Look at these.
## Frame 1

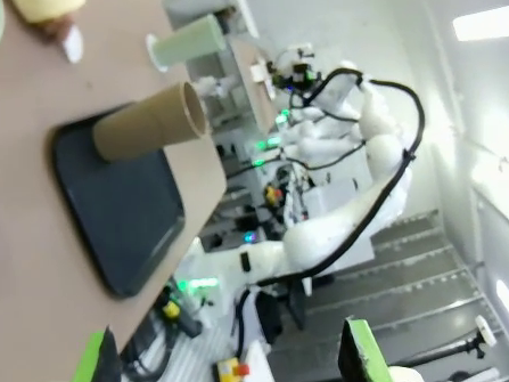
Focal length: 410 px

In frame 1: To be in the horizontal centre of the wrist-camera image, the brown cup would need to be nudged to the right.
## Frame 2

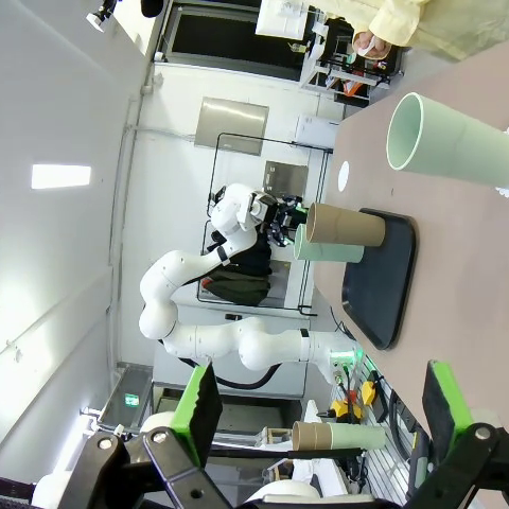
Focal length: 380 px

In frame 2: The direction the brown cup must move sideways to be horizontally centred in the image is left.
